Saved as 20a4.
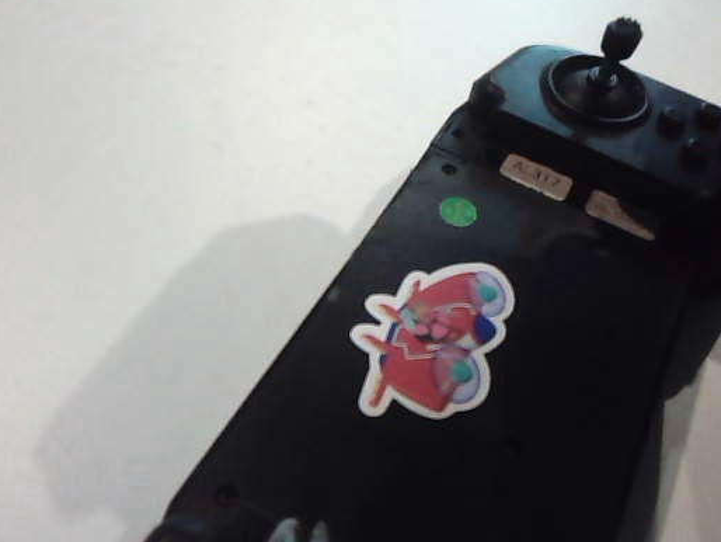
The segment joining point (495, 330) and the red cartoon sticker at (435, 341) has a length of 0.6 inches.
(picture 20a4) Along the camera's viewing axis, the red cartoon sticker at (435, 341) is 5.8 inches out.
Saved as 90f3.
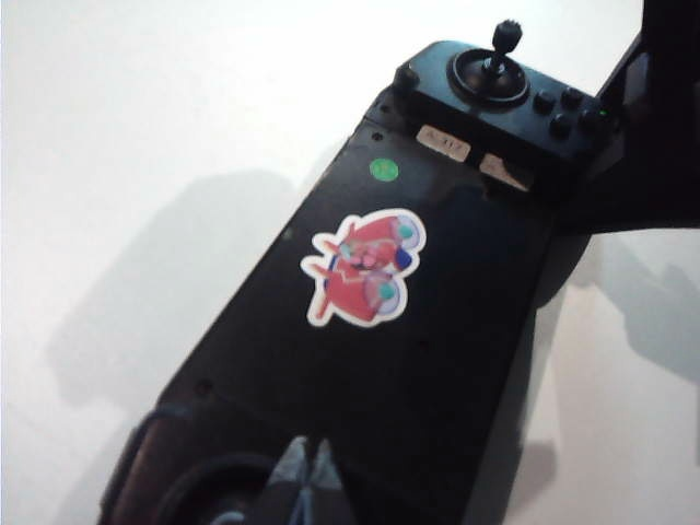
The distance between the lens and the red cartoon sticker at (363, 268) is 5.9 inches.
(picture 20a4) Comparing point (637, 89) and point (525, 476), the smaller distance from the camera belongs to point (525, 476).
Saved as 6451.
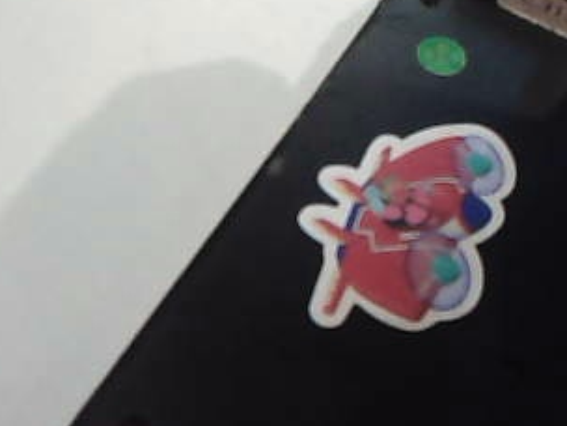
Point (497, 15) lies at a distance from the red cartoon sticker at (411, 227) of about 2.2 inches.
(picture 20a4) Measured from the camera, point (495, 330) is 5.9 inches away.
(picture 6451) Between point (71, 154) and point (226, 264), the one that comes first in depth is point (226, 264).
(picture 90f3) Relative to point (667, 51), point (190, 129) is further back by 2.1 inches.
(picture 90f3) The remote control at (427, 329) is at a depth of 5.6 inches.
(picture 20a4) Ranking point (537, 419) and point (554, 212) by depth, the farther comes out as point (554, 212).
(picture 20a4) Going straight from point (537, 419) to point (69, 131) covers 6.1 inches.
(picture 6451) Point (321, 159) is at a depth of 6.1 inches.
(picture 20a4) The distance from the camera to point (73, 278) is 6.7 inches.
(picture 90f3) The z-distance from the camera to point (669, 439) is 7.2 inches.
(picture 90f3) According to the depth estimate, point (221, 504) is 4.3 inches from the camera.
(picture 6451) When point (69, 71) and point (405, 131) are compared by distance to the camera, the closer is point (405, 131).
